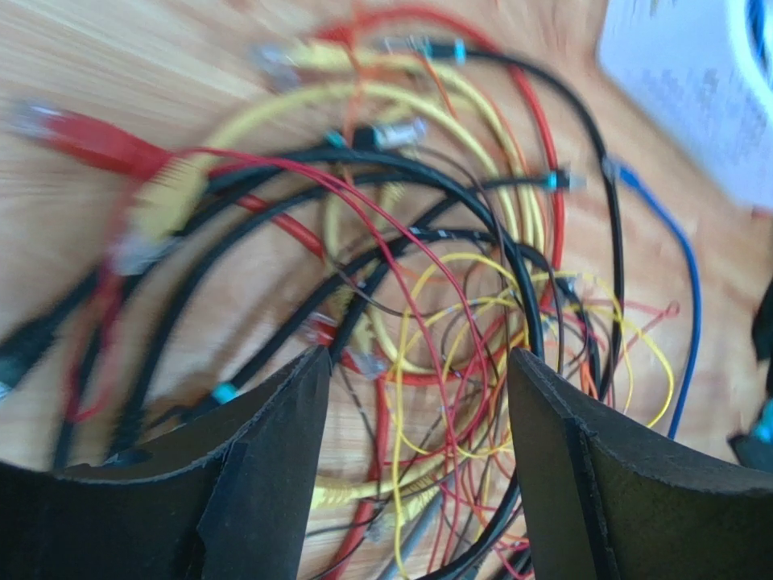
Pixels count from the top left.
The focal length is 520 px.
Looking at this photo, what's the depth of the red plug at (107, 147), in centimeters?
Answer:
I'd say 16.6cm.
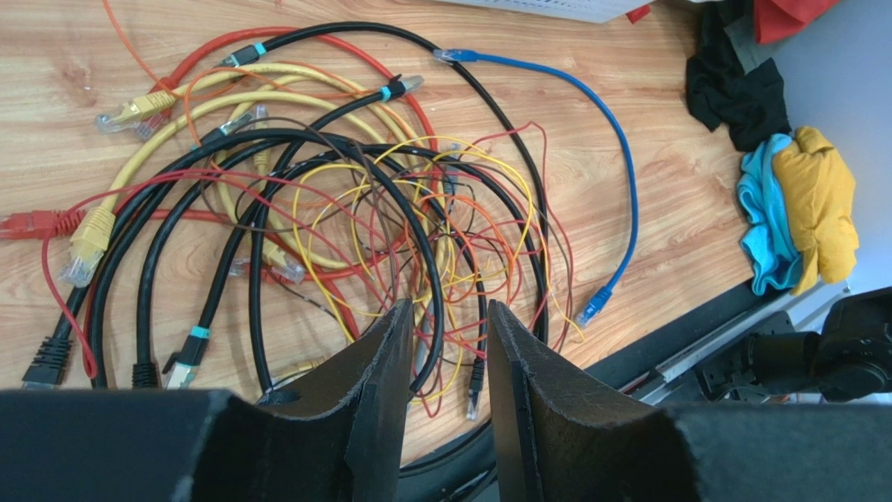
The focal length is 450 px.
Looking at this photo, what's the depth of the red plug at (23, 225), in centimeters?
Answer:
I'd say 22.4cm.
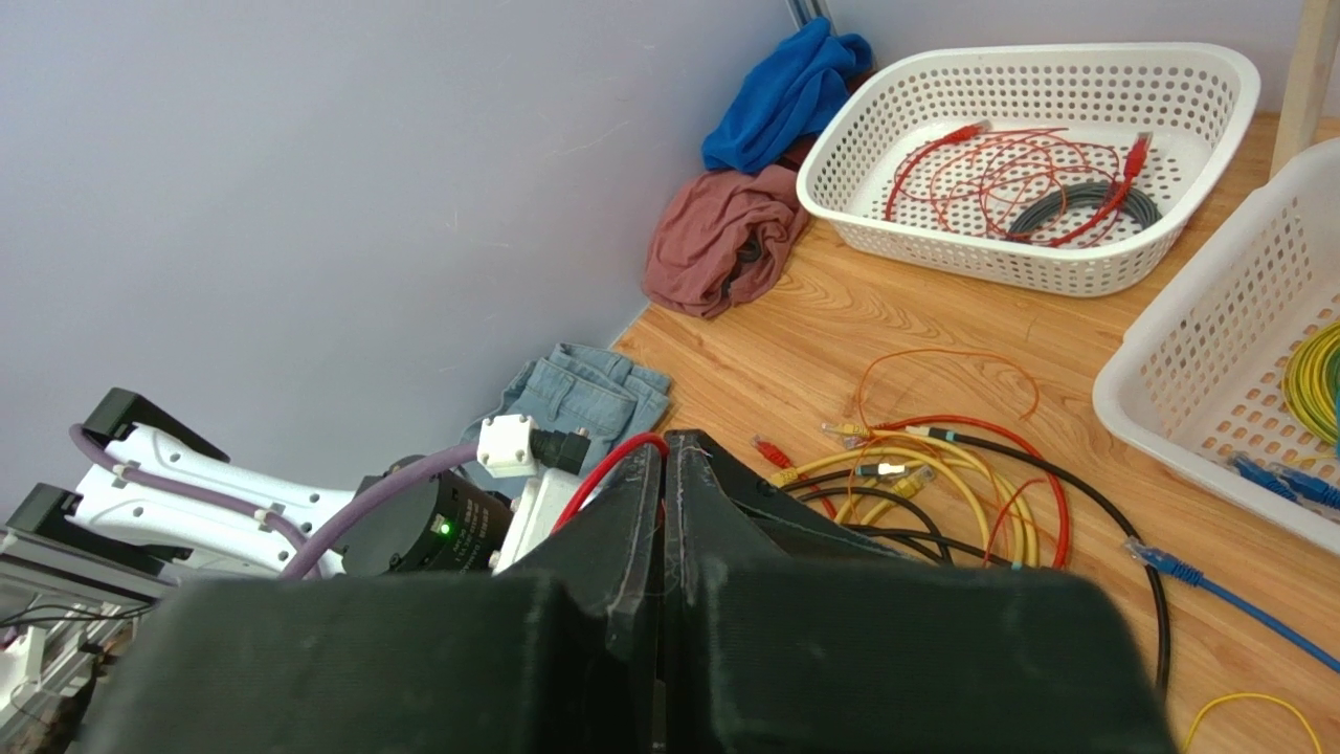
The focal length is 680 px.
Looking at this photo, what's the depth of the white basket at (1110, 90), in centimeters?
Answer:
I'd say 62.1cm.
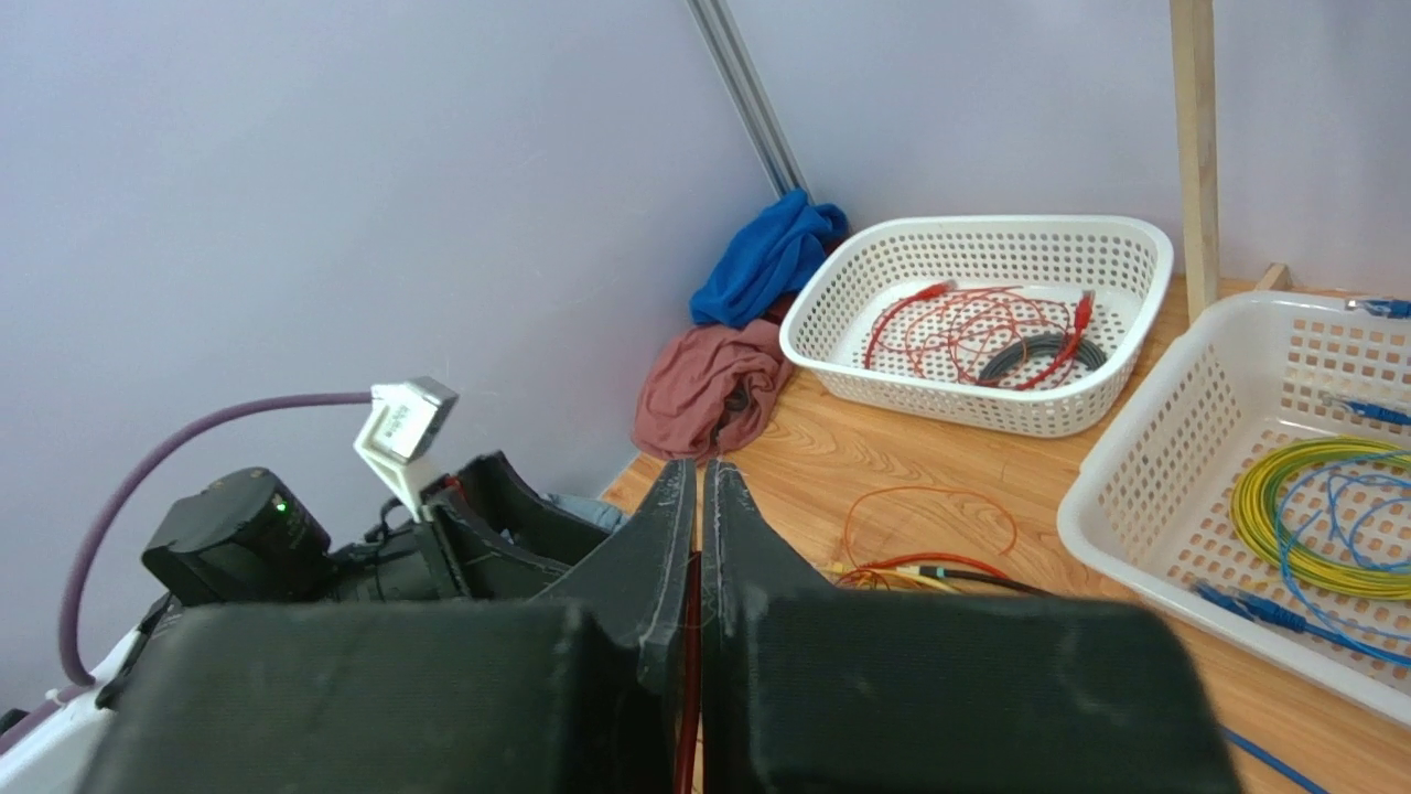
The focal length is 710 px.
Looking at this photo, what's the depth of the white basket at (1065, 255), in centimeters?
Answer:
I'd say 72.3cm.
